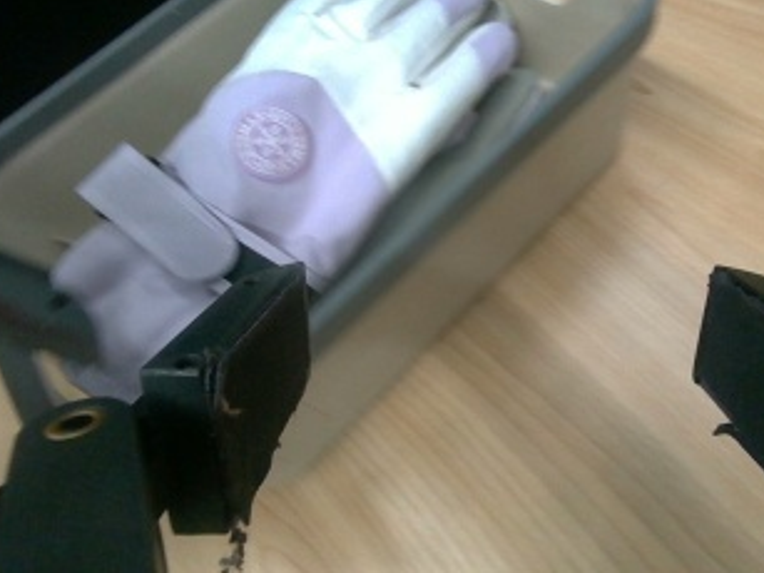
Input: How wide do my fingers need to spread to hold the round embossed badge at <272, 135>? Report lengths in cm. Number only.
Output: 2.8
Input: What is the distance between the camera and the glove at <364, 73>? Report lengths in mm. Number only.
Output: 227
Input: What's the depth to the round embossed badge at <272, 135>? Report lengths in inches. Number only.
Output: 8.4
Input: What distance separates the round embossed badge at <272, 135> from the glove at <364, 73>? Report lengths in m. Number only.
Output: 0.047
